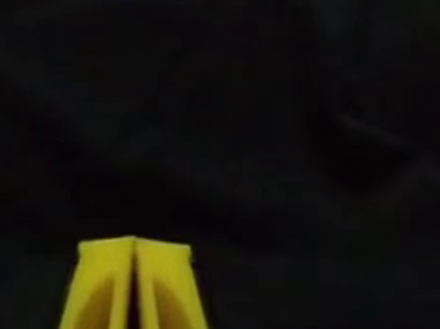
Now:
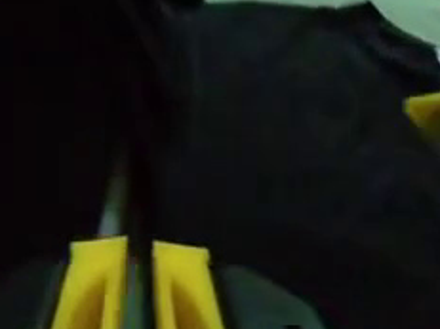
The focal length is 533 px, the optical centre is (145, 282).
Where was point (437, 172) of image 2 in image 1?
out of view
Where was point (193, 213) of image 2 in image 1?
out of view
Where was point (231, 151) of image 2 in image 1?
out of view
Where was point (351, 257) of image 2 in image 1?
out of view
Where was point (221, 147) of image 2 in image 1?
out of view
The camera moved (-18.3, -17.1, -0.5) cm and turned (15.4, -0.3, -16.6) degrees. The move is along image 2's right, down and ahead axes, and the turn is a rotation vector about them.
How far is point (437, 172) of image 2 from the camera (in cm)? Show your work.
In image 1: out of view, so can't triangulate
Estimated depth ≈ 37.0 cm
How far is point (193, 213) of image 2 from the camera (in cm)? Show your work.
In image 1: out of view, so can't triangulate
Estimated depth ≈ 31.2 cm
